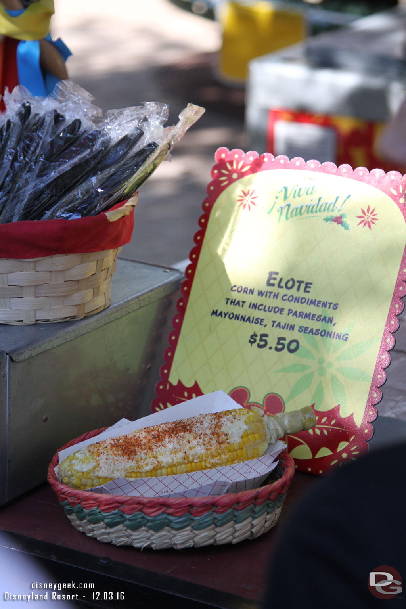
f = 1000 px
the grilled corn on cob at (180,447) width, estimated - 4.1cm.
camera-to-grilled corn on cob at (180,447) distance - 77.6cm.
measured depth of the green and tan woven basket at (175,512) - 72.6cm.
